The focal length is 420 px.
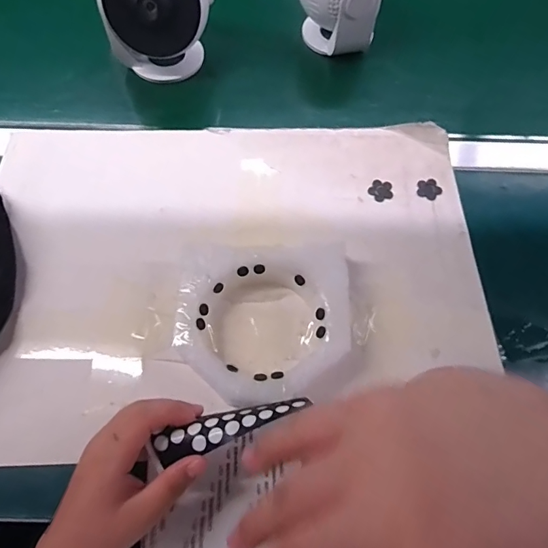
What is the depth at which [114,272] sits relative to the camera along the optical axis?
0.409 metres

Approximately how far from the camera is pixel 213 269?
1.217 ft

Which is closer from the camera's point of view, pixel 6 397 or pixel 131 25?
pixel 6 397

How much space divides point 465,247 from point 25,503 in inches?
17.91

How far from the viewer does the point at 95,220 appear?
43.0 cm

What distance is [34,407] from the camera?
363 millimetres

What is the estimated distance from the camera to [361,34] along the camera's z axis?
0.525m

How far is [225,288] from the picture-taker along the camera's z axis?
0.385m

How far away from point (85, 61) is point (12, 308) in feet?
2.712

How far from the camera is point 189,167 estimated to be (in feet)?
1.544

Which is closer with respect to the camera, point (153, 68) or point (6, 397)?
point (6, 397)

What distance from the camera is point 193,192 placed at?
1.506ft

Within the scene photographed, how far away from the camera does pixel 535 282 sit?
0.415 metres

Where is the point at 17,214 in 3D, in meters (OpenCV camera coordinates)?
(-0.262, -0.061, 0.434)

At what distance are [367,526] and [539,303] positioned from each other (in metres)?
0.367

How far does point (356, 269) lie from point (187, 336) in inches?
6.89

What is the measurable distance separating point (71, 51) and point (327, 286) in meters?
0.938

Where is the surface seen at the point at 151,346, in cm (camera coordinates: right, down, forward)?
(-10.8, 6.4, 37.5)

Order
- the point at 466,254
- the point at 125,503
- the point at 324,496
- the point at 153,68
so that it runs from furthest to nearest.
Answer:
the point at 153,68
the point at 466,254
the point at 125,503
the point at 324,496

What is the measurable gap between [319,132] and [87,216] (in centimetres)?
26.8

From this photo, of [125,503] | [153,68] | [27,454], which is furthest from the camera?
[153,68]

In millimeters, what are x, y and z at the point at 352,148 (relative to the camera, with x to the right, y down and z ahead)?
(88, -142, 479)

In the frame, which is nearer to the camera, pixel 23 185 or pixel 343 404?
pixel 343 404
